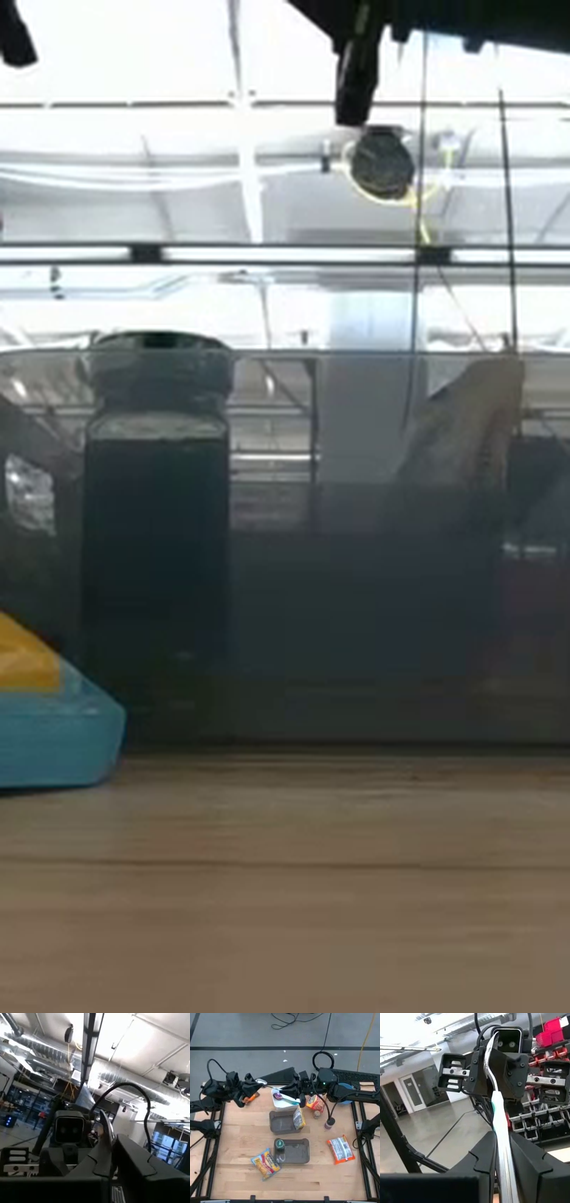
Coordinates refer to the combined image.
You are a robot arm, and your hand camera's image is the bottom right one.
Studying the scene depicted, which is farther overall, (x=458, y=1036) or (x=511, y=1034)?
(x=458, y=1036)

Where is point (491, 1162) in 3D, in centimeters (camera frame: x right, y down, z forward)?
(0.7, 2.1, 6.6)

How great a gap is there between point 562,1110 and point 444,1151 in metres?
2.07

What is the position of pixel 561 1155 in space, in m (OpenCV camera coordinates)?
(0.336, 0.184, 0.641)

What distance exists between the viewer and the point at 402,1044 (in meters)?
4.57

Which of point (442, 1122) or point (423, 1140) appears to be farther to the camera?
point (442, 1122)

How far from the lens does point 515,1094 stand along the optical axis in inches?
8.33

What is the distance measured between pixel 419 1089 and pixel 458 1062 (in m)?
5.71

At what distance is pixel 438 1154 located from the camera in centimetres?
305.3

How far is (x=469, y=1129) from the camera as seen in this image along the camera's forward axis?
12.041 feet

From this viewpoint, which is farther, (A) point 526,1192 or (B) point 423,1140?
(B) point 423,1140

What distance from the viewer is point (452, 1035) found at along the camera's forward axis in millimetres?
5271

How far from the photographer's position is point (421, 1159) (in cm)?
61.8

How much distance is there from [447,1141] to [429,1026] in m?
3.00

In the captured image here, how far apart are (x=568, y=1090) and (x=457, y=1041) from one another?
5.51m

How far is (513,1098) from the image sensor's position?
0.21 metres

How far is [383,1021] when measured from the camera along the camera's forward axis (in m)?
3.77
